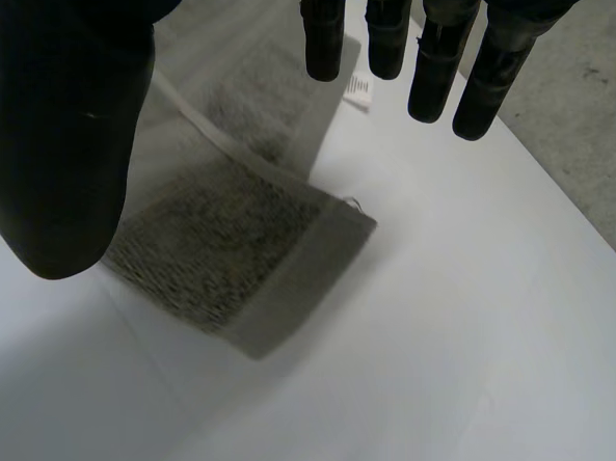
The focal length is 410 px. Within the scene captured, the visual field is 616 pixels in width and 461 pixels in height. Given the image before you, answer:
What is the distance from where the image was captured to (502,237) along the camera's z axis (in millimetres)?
352

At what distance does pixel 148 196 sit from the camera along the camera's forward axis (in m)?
0.179

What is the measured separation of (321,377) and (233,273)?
61mm

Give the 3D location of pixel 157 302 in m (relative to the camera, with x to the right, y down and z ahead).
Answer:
(-0.059, 0.028, 0.159)

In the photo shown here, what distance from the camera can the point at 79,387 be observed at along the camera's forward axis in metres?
0.132

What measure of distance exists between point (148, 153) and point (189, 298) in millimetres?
73

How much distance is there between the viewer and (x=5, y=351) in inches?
4.93

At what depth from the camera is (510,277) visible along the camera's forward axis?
326 mm

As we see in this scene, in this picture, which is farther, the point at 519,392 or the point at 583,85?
the point at 583,85

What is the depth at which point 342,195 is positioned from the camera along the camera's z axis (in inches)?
10.07

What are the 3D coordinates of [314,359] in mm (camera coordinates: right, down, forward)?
(3, 59, 187)

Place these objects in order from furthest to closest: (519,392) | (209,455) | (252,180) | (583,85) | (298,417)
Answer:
(583,85) → (519,392) → (252,180) → (298,417) → (209,455)

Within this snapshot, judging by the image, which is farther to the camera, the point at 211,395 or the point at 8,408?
the point at 211,395

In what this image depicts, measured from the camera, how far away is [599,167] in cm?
50.1

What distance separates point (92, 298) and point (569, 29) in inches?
22.21

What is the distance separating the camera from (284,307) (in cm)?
19.2

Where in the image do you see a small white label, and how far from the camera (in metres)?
(360, 91), 0.334 metres

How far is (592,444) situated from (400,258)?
7.49 inches
